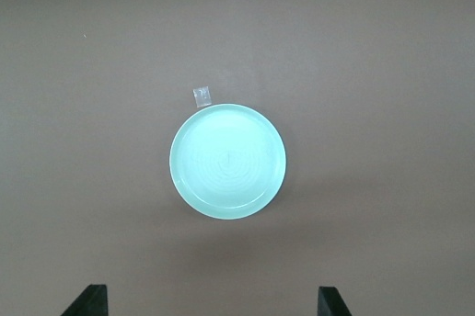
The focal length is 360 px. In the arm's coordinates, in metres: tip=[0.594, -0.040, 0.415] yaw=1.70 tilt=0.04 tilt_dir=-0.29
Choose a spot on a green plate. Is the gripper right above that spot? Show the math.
Green plate: pixel (228, 163)
Going straight down, the gripper lands at: (234, 167)
Gap right in the image ≈ -0.009 m
Gap up in the image ≈ 0.007 m
Image right, in the arm's axes = (cos(yaw), sin(yaw)) = (cos(1.70), sin(1.70)) = (-0.129, 0.992)
Image up, in the arm's axes = (-sin(yaw), cos(yaw)) = (-0.992, -0.129)
Move = gap right × image right + gap up × image up = -0.009 × (-0.129, 0.992) + 0.007 × (-0.992, -0.129) = (-0.006, -0.010) m
Target = tip + move = (0.594, -0.040) + (-0.006, -0.010) = (0.588, -0.050) m
Length of the move = √((-0.006)² + (-0.010)²) = 0.012 m
Lined up (within 0.02 m)? 0.012 < 0.02, so yes
